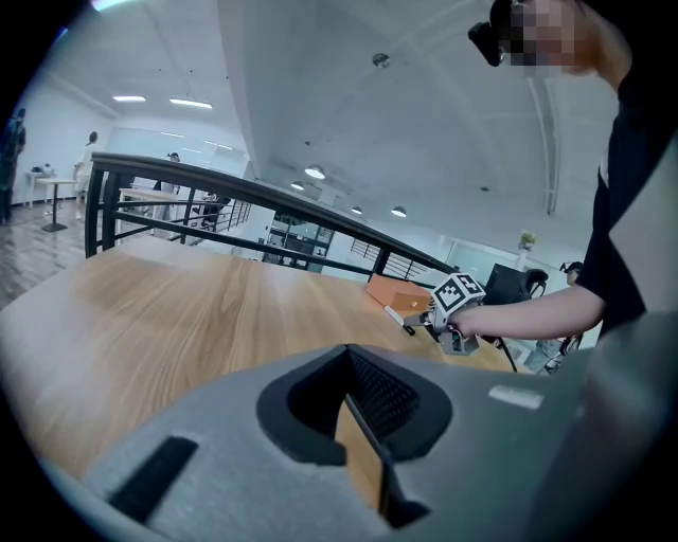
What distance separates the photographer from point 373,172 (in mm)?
4790

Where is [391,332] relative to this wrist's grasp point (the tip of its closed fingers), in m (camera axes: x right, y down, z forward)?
(0.110, 0.111, 0.266)

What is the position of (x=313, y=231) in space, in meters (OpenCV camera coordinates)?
(-1.581, -1.841, 7.859)

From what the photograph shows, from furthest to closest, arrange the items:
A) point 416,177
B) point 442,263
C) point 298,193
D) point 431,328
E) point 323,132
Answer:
point 298,193 > point 416,177 > point 323,132 > point 442,263 > point 431,328

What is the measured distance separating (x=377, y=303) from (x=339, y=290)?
0.467ft

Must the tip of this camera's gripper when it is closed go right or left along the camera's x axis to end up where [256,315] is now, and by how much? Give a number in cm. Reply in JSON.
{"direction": "left", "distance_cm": 16.7}

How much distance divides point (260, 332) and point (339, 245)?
8.269m

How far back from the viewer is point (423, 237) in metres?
5.809

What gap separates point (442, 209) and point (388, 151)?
265.8cm

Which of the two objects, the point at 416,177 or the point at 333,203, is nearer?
the point at 416,177

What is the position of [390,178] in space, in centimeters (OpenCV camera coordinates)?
(153.2, -298.6, 481.5)

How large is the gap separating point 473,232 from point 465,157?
8.922 feet

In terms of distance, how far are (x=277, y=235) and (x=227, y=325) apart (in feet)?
25.272

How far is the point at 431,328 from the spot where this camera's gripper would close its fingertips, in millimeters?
340

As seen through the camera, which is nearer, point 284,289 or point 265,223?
point 284,289

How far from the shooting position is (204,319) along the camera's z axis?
0.196 meters

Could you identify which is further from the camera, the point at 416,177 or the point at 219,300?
the point at 416,177

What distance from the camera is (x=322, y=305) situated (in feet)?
1.303

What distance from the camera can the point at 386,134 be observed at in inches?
117.78

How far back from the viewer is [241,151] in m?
3.671

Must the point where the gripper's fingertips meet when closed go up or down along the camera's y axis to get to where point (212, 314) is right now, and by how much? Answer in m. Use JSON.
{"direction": "down", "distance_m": 0.024}

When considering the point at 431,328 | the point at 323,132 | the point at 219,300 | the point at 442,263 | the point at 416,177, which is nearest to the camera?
the point at 219,300

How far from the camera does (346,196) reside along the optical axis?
682.7 centimetres

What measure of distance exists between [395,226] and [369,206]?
1.516 metres

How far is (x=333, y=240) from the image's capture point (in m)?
8.199

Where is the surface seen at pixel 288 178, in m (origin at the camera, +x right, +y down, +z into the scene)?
(-2.312, -3.717, 5.929)

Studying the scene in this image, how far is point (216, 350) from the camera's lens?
0.159 m
